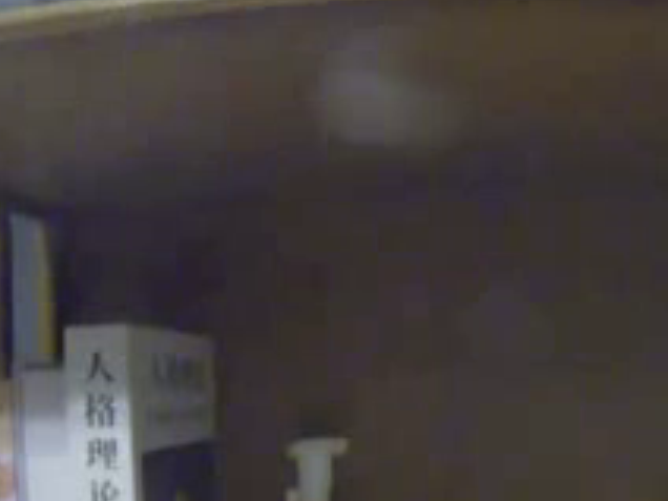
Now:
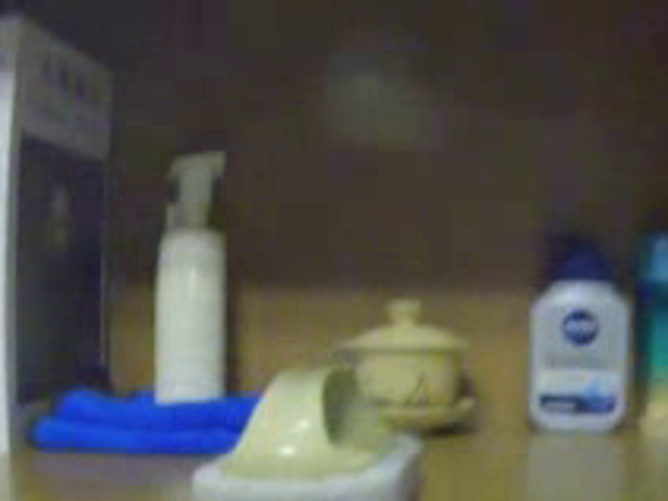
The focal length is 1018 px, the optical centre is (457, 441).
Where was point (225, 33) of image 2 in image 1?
[324, 288]
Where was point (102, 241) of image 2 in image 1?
out of view
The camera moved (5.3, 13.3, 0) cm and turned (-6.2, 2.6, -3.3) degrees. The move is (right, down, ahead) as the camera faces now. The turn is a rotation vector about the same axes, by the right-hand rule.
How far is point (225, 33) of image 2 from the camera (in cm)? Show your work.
In image 1: (324, 288)
Lens distortion: too large to triangulate
Depth ≈ 63.9 cm
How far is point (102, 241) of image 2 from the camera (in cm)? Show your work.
In image 1: out of view, so can't triangulate
Depth ≈ 65.3 cm
